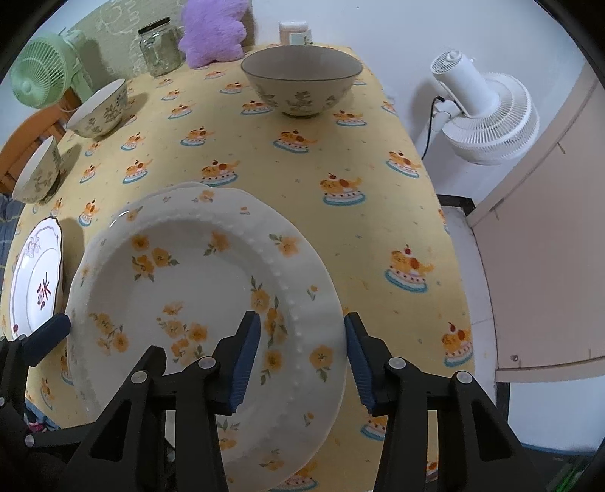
**Question:** Point (234,197) vs point (302,439), which is nearer the lens?
**Answer:** point (302,439)

**Question:** Point (113,167) vs point (452,347), which is nearer the lens?
**Answer:** point (452,347)

**Question:** Point (217,143) vs point (458,314), which is nearer the lens?
**Answer:** point (458,314)

**Question:** Looking at this photo, what's the depth of point (242,303)? I need it in cm.
**Answer:** 14.2 cm

**Question:** need distance point (452,347) to point (242,303)
I need it in cm.
**Answer:** 16.3 cm

